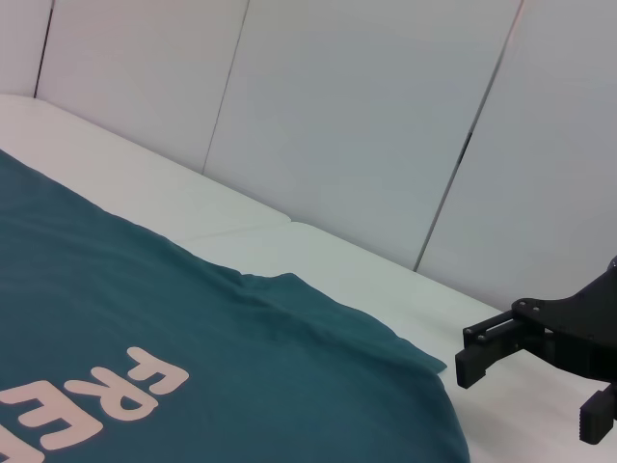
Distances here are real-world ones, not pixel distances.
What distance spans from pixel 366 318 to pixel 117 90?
69.1 centimetres

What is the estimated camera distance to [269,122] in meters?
0.92

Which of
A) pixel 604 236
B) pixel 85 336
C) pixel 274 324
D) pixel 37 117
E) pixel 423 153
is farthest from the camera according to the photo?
pixel 37 117

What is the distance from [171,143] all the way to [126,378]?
0.69m

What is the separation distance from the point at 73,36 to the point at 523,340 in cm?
96.0

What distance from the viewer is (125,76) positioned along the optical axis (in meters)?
1.03

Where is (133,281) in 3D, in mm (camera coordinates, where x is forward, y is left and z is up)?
(504, 144, -39)

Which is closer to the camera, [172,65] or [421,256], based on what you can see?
[421,256]

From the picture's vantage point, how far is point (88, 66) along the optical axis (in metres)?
1.06

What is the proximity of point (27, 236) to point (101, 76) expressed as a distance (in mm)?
612

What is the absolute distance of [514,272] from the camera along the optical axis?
78.9 cm

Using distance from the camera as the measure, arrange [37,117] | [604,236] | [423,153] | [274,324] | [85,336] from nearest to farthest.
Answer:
[85,336] < [274,324] < [604,236] < [423,153] < [37,117]

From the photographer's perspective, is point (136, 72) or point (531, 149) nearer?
point (531, 149)

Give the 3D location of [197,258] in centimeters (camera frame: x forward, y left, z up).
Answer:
(58.2, 10.4, -2.3)

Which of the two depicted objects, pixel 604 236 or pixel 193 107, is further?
pixel 193 107

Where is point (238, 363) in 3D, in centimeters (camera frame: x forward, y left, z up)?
(43.0, 4.7, -9.3)

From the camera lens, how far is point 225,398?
38.2 centimetres

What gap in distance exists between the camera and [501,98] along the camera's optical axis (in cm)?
77.5

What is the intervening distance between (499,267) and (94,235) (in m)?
0.52

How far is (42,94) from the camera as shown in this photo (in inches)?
43.69

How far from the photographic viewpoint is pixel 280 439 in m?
0.36

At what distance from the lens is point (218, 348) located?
1.446 feet

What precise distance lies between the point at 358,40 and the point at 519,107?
0.804ft
